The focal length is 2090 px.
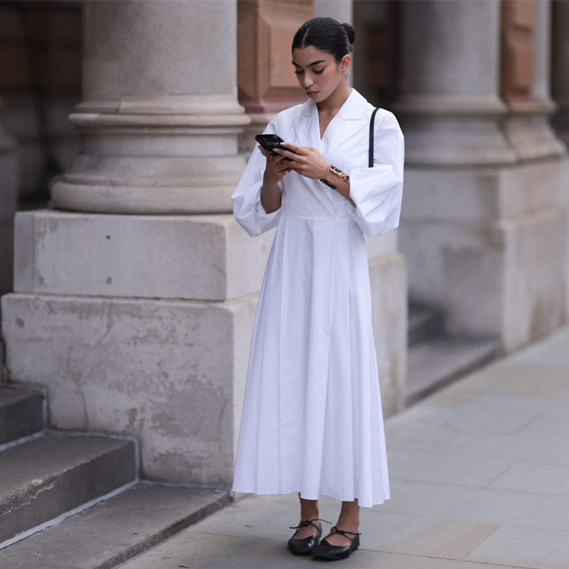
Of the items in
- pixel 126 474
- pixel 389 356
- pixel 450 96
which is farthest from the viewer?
pixel 450 96

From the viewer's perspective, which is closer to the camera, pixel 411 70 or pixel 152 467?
pixel 152 467

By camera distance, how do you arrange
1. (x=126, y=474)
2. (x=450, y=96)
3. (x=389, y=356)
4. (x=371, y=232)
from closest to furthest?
1. (x=371, y=232)
2. (x=126, y=474)
3. (x=389, y=356)
4. (x=450, y=96)

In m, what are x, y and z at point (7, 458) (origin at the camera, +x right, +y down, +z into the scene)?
(-1.14, 0.72, 8.61)

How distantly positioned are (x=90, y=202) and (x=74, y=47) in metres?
11.3

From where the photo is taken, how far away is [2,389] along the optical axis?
939cm

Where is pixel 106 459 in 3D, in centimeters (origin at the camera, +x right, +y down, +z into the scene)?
(-75, 74, 880)

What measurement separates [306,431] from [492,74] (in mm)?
8053

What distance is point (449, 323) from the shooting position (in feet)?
49.2

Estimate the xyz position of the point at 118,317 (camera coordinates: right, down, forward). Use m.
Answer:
(-0.73, 0.15, 9.15)

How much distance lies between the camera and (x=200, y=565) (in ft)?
25.3

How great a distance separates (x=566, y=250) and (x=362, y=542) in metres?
9.44

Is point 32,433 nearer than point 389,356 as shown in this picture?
Yes

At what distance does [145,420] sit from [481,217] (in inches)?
237

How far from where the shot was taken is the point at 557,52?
19.2 metres

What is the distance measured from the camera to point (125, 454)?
9046mm

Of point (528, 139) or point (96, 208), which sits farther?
point (528, 139)

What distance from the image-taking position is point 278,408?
7.50 m

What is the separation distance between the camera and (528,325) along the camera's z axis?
1577 cm

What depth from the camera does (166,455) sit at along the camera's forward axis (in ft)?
30.0

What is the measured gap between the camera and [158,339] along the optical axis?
905 centimetres

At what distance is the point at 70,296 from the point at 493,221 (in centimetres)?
590

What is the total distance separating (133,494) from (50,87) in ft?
37.7
